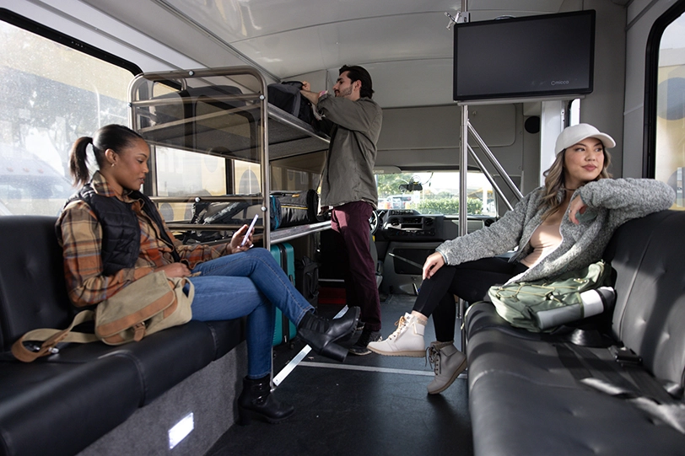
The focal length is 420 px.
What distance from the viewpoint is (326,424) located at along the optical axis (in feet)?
7.25

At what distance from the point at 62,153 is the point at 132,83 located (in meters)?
0.63

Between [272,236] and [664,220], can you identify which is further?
[272,236]

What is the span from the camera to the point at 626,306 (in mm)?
1733

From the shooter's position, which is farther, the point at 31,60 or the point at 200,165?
the point at 200,165

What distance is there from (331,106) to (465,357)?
1974 mm

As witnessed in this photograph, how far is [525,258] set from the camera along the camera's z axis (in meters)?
2.49

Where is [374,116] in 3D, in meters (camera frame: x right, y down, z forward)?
(0.26, -0.89, 3.37)

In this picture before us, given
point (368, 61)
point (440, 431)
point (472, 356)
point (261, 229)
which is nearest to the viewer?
point (472, 356)

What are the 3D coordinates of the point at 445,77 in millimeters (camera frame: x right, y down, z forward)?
(1313, -1919, 5340)

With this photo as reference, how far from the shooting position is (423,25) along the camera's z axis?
391 centimetres

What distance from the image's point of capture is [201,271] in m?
2.33

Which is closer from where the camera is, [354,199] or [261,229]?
[261,229]

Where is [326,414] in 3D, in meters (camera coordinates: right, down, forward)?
(-0.09, 1.03, 2.32)

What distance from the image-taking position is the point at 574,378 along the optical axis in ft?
4.66

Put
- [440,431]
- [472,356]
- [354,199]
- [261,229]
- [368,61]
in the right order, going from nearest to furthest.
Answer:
[472,356]
[440,431]
[261,229]
[354,199]
[368,61]

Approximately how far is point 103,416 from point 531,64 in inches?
122

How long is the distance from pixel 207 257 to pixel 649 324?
2.12 meters

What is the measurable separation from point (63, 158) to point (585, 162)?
9.81 feet

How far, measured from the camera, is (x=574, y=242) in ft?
6.97

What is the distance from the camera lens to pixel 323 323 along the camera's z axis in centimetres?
220

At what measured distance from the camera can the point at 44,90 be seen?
2434mm

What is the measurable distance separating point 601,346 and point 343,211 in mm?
2038
